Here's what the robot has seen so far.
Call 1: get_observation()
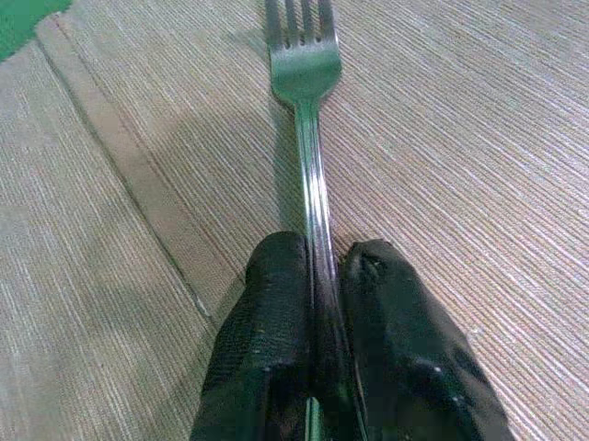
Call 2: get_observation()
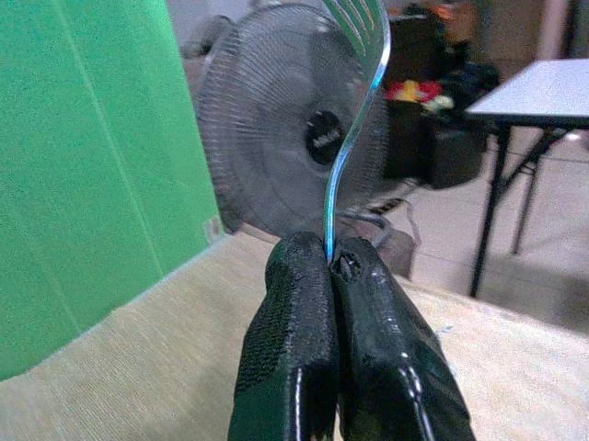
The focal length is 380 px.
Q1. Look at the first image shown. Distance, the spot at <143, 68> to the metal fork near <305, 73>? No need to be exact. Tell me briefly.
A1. Straight line: 0.07 m.

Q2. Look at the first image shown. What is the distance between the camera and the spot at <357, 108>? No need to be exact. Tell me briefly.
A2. Close to 0.12 m.

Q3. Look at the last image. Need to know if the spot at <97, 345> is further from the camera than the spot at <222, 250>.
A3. No

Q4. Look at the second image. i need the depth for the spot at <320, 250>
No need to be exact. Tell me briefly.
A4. It's 0.08 m away.

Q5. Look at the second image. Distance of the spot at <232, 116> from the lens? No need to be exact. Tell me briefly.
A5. 0.55 m from the camera.

